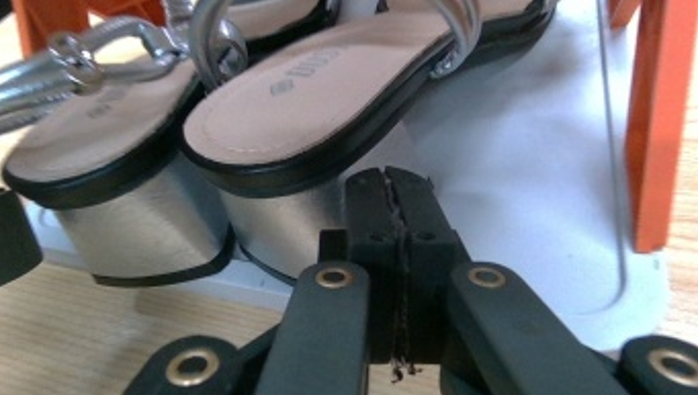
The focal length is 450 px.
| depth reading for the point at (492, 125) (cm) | 16.4 |
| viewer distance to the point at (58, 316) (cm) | 16.8 |
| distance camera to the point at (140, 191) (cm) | 12.1 |
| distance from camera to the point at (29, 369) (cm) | 15.6 |
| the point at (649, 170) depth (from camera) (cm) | 11.3 |
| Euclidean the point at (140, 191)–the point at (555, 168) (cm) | 12.7 |
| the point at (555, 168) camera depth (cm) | 14.5 |
